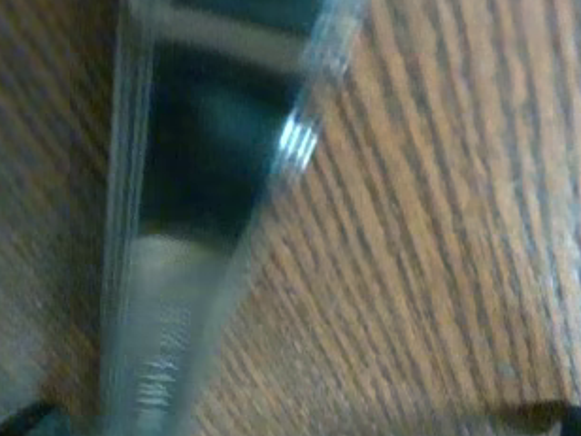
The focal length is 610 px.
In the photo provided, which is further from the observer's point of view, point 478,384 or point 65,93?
point 478,384

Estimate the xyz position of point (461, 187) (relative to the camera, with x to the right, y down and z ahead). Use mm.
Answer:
(20, -4, 72)

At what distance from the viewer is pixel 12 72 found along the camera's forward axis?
64 mm

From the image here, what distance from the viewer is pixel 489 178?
0.234 ft

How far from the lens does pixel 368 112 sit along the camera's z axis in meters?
0.067

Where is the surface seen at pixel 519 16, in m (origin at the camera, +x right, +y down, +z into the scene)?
(0.023, -0.020, 0.061)

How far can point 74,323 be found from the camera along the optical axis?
0.280 feet

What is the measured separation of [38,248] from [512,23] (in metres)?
0.061

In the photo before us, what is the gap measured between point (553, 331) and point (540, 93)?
3.7 centimetres

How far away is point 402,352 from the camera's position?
0.289 ft

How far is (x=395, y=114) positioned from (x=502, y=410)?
0.181 feet

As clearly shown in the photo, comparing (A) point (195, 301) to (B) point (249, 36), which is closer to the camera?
(B) point (249, 36)

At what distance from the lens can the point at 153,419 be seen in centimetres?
9.7

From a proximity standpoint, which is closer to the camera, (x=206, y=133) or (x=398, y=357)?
(x=206, y=133)

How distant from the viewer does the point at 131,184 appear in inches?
2.79

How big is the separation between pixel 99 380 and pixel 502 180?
0.211 feet

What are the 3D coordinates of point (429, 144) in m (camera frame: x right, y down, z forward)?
(0.016, -0.008, 0.069)

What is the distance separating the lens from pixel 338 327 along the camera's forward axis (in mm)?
85

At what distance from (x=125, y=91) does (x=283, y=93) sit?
0.017 m

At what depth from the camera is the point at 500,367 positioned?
90 mm

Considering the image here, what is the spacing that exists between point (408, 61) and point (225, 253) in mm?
32
